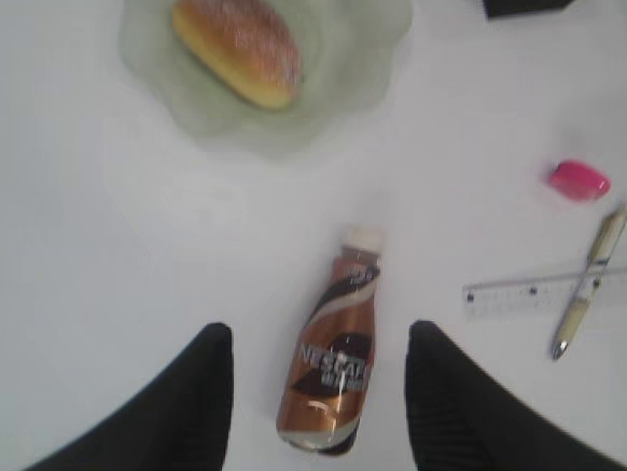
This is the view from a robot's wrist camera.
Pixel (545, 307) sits 17.2 inches from the camera.
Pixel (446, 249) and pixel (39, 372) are 13.1 inches apart.
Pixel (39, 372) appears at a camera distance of 16.1 inches.
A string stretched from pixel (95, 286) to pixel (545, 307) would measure 14.2 inches.
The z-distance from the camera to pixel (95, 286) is 16.4 inches.
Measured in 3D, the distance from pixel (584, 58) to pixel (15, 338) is 20.5 inches.
